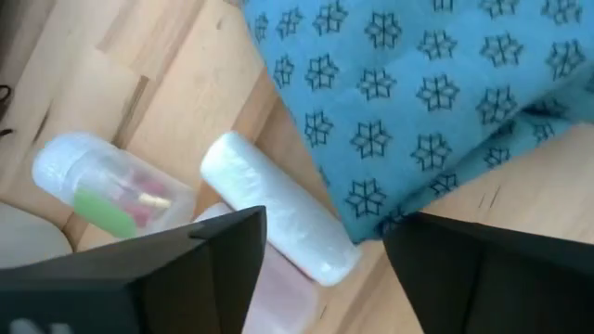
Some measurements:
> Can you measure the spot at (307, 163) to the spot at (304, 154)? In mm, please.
5 mm
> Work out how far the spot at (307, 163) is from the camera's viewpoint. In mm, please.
145 mm
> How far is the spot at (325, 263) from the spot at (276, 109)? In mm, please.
75 mm
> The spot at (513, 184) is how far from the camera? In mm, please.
136 mm
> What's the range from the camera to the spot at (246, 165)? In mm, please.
136 mm
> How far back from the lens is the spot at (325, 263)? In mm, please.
132 mm
